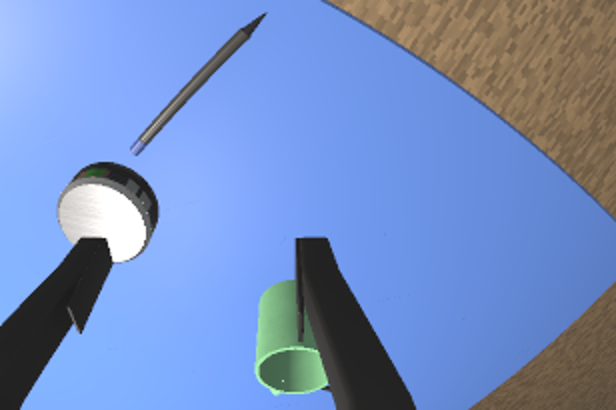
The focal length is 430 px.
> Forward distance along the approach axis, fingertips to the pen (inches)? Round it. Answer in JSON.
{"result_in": 7}
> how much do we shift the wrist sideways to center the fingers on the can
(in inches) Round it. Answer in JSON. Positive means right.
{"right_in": -4}
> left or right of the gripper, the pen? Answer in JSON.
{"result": "left"}
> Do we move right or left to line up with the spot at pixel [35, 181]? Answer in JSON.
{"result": "left"}
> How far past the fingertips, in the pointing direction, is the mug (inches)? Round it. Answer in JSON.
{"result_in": 5}
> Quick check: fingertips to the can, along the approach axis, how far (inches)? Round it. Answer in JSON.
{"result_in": 6}
